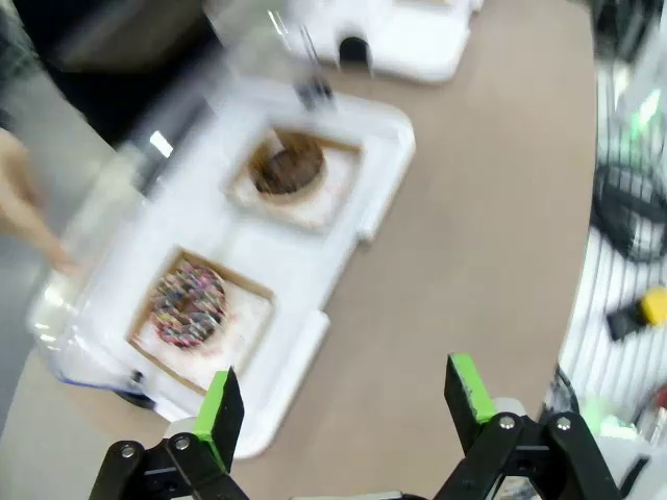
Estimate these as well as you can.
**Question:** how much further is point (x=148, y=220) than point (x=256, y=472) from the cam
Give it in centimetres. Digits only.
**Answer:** 11.9

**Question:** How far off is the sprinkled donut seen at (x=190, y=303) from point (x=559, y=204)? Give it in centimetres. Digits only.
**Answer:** 45.9

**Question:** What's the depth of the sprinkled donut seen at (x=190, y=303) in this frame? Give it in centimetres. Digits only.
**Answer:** 38.2

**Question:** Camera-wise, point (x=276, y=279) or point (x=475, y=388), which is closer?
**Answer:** point (x=475, y=388)

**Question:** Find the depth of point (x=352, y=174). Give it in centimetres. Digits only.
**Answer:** 44.5

